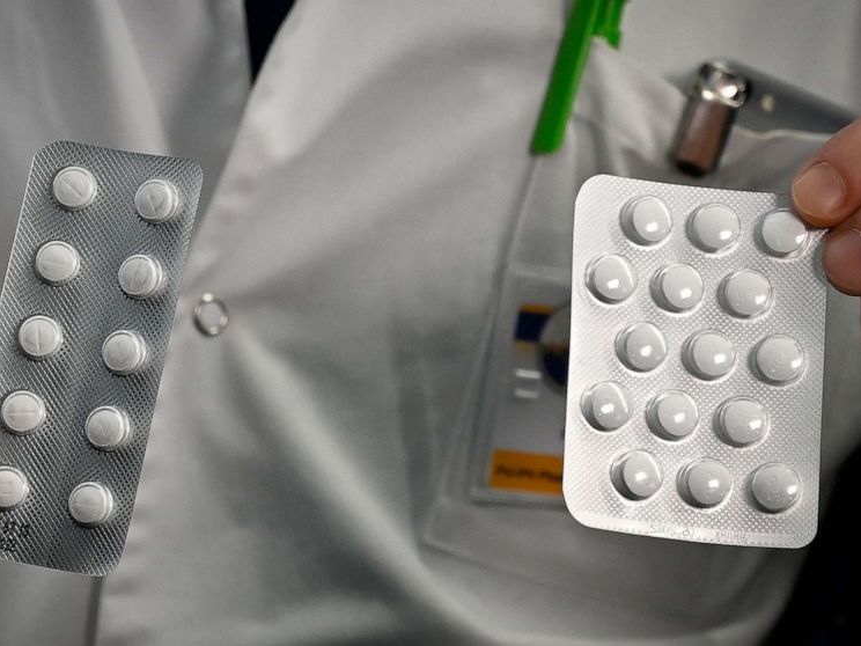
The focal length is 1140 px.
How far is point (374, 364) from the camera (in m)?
0.329
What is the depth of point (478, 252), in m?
0.330
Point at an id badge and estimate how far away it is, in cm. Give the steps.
Pixel: (527, 357)
Opposite edges: (509, 503), (547, 159)
Apparent size = √((547 - 509)² + (503 - 159)²) = 346 px
Real size ≈ 9.7 cm
Distance from the camera = focal length · real size / apparent size = 1140 · 9.7 / 346 = 32.0 cm
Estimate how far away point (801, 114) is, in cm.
32.0
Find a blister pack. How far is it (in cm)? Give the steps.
Pixel: (78, 353)
Opposite edges: (36, 562), (123, 152)
Apparent size = √((123 - 36)² + (562 - 152)²) = 419 px
Real size ≈ 9.2 cm
Distance from the camera = focal length · real size / apparent size = 1140 · 9.2 / 419 = 25.0 cm
